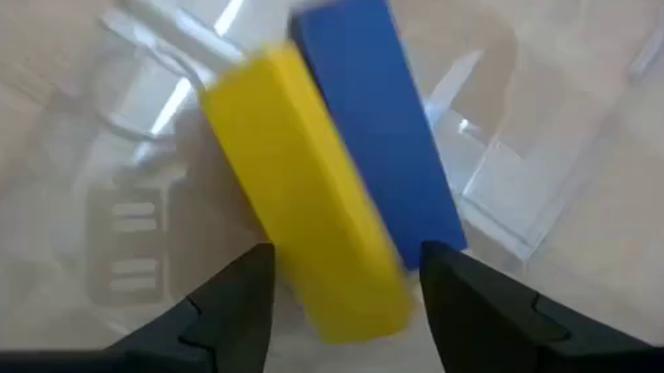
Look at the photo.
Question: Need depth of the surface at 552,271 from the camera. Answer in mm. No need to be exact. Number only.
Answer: 150

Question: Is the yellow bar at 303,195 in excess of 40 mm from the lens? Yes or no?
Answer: Yes.

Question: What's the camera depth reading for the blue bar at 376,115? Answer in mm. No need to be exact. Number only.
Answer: 107

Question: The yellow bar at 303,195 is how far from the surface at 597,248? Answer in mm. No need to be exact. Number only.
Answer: 112

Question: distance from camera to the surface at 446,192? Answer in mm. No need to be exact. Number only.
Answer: 113

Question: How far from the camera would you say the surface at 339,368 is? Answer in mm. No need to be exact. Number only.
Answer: 139

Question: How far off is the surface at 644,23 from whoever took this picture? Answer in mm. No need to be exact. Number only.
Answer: 147

